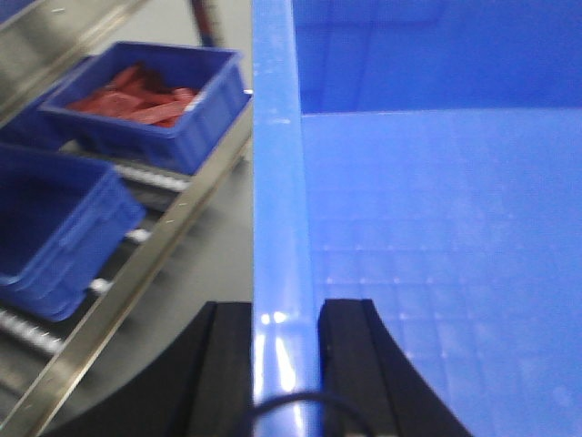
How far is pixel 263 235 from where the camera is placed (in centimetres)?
9.8

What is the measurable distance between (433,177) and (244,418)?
0.256 metres

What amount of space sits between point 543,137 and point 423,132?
0.294ft

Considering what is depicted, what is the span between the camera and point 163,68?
3.467 ft

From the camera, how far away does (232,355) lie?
0.095m

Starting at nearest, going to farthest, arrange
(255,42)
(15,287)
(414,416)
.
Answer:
(414,416) < (255,42) < (15,287)

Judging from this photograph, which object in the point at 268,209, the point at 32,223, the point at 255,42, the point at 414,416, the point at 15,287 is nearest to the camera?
the point at 414,416

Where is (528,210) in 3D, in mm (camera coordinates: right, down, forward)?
(165, 8, 301)

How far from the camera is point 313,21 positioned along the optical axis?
317 millimetres

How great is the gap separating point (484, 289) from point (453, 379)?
0.189 feet

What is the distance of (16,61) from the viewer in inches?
46.77

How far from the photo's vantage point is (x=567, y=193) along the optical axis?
324 millimetres

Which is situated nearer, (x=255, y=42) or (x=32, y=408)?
(x=255, y=42)

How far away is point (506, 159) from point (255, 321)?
0.274 m

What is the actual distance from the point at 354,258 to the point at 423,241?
0.148ft

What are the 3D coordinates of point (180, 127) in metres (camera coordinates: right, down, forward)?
(-0.231, -0.166, 1.040)

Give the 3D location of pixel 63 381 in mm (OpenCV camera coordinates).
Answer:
(-415, 348, 864)

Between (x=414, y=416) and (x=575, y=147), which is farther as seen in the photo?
(x=575, y=147)

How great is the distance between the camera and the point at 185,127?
105.8 cm

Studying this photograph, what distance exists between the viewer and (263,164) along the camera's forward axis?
110 millimetres

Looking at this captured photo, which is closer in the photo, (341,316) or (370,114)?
(341,316)

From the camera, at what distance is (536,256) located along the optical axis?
0.285 meters

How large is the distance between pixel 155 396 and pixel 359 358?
40 mm
